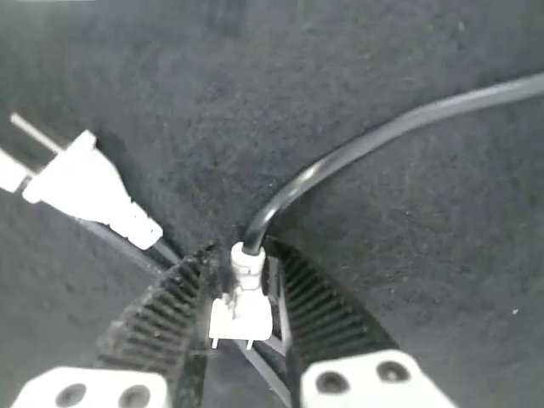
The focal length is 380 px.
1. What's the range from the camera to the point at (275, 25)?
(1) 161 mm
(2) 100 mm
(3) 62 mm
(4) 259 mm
2
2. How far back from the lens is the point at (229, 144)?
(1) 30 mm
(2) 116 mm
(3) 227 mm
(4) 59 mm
2
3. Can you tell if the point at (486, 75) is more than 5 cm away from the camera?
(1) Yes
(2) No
1
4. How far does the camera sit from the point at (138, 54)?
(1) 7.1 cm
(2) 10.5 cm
2
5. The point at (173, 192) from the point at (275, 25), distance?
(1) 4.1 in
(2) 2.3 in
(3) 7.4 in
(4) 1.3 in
2
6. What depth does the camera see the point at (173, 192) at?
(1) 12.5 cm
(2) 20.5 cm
1
